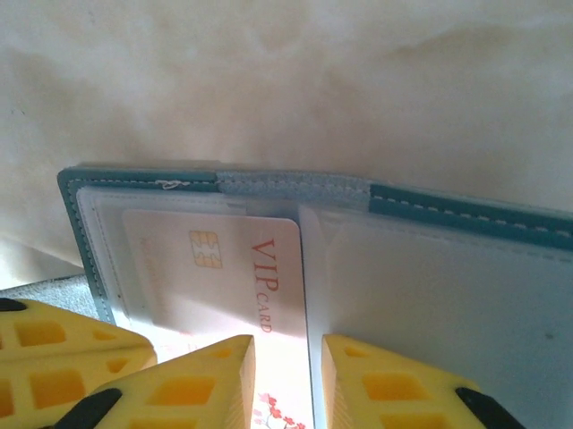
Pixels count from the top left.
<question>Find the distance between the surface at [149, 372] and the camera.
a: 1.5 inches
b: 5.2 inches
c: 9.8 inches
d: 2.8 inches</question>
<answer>d</answer>
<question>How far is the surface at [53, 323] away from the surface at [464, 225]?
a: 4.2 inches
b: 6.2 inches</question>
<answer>a</answer>
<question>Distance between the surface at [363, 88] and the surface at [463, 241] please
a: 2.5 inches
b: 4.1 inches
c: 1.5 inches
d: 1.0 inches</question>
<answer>c</answer>
